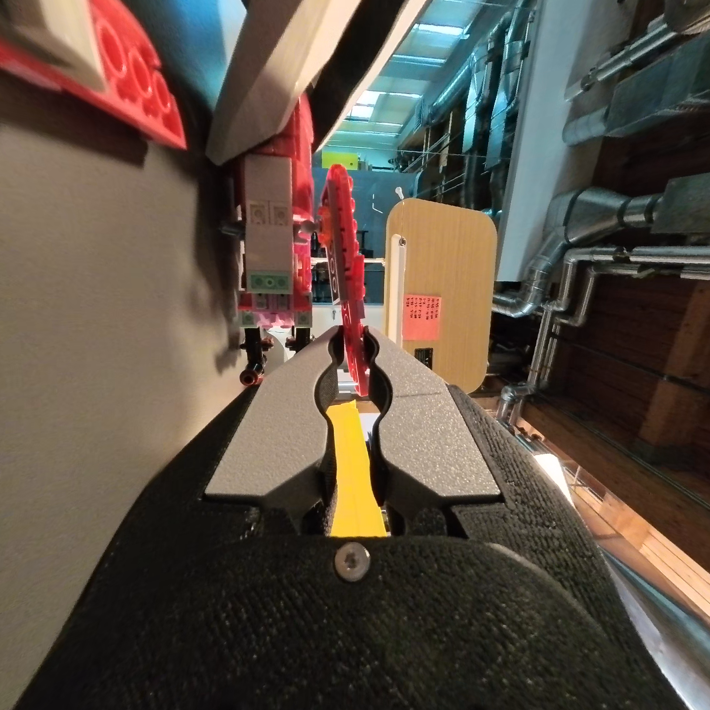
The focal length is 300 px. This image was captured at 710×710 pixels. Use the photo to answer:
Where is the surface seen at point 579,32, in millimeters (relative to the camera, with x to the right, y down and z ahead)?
(1766, -2533, 2342)

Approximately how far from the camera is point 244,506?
0.063 metres

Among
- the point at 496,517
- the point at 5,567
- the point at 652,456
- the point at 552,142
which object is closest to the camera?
the point at 5,567

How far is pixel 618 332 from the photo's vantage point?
9.080 feet

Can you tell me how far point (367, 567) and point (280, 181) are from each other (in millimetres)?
115

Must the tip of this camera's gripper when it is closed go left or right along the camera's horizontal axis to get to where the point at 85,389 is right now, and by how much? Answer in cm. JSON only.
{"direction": "left", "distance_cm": 4.6}

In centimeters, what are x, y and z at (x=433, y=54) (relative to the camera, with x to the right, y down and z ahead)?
(128.3, -488.9, 484.1)

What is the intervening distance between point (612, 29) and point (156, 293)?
13.193ft

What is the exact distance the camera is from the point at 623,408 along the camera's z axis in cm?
269.7

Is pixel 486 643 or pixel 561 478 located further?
pixel 561 478

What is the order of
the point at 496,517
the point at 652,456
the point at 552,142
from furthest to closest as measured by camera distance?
the point at 552,142 > the point at 652,456 > the point at 496,517

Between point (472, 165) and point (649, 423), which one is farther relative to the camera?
point (472, 165)

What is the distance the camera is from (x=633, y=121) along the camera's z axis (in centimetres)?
196.7

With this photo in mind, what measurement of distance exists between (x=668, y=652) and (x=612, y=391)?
1866 millimetres

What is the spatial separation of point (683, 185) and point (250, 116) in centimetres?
274.0

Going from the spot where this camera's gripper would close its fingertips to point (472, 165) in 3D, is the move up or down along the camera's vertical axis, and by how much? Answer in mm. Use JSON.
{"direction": "up", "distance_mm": 2589}

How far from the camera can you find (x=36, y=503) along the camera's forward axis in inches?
1.69

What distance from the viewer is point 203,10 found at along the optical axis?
101mm

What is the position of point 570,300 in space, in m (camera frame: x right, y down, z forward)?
(1.917, -0.482, 2.650)

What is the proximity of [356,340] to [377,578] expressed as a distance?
89mm

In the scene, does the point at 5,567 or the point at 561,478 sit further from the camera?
the point at 561,478

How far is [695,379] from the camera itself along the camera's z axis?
6.725 feet

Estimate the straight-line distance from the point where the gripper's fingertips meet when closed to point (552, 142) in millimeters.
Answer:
3486

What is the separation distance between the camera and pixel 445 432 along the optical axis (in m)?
0.079

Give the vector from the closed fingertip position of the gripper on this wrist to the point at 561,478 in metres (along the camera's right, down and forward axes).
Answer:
(0.503, 0.315, 0.572)

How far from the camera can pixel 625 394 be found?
267.2 centimetres

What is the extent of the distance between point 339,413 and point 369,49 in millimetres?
437
